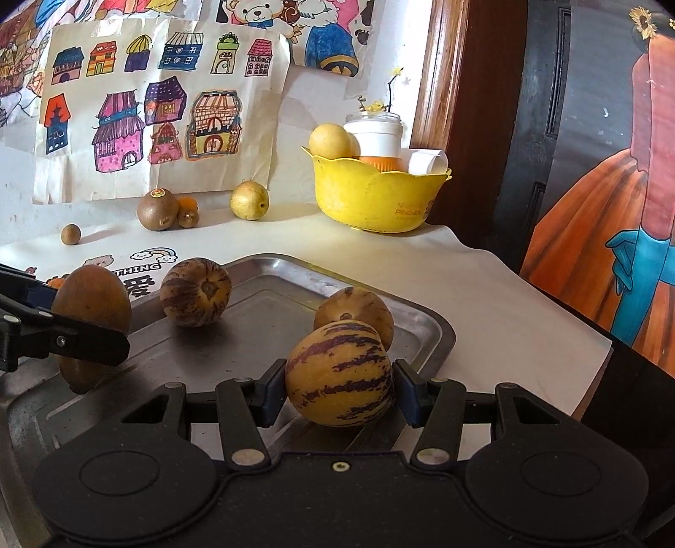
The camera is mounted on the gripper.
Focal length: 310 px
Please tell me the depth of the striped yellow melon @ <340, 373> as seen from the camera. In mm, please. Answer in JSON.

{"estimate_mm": 111}

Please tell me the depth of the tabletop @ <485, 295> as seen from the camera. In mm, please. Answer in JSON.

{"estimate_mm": 317}

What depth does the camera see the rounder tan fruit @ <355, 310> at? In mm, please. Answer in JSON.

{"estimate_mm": 181}

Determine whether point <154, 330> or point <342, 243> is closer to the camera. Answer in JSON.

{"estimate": "point <154, 330>"}

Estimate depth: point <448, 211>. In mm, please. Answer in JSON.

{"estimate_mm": 534}

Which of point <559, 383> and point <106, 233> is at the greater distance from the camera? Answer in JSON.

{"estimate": "point <106, 233>"}

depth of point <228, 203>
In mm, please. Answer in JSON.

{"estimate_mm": 447}

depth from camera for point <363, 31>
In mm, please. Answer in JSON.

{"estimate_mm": 404}

